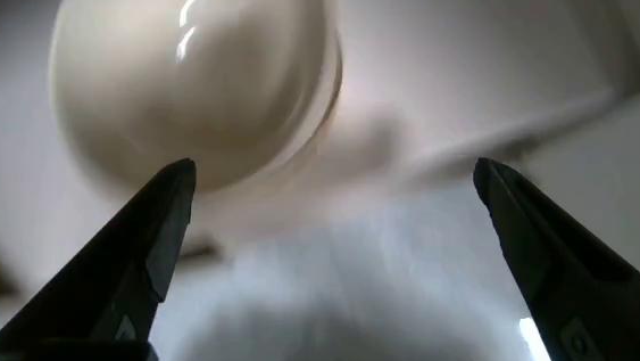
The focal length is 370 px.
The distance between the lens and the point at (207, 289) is 68.3 centimeters.
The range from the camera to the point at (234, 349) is 66.5 centimeters.
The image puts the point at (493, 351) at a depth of 56.3 centimeters.
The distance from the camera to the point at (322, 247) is 64.5 centimeters.
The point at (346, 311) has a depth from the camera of 62.4 centimeters.
